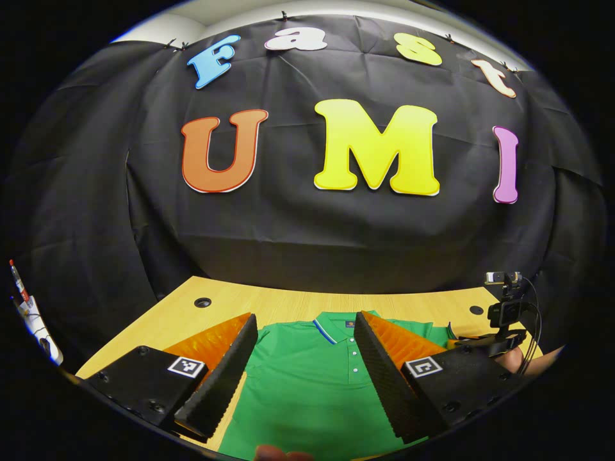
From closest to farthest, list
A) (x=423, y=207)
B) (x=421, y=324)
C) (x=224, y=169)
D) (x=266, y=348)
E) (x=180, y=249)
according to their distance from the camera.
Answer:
(x=266, y=348) → (x=421, y=324) → (x=423, y=207) → (x=224, y=169) → (x=180, y=249)

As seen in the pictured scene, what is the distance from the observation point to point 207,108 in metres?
0.527

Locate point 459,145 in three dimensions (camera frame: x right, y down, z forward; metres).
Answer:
(0.437, -0.284, 0.425)

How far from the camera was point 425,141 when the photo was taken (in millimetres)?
443

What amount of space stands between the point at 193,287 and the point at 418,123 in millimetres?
875

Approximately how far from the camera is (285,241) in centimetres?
56.3

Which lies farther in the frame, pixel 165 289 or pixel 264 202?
pixel 165 289

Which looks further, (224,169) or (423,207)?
(224,169)

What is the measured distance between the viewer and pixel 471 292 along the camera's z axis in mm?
480

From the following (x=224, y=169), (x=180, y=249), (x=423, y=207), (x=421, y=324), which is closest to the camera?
(x=421, y=324)

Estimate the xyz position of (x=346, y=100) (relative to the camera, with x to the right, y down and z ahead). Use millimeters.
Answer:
(106, -411, 457)

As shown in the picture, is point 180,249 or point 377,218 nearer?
point 377,218

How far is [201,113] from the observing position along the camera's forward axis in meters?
0.533

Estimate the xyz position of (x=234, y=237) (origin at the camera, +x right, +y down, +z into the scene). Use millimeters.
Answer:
(-216, 22, 582)

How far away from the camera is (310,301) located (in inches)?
21.23

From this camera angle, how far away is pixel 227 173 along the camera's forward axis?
1.825 ft

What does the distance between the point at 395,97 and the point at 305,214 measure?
0.480 metres

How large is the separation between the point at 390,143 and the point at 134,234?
0.901m

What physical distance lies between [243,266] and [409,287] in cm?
52.6

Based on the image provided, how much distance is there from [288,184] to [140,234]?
1.943ft

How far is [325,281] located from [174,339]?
1.471 ft

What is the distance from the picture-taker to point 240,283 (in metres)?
0.635

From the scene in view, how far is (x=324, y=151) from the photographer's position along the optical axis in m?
0.503
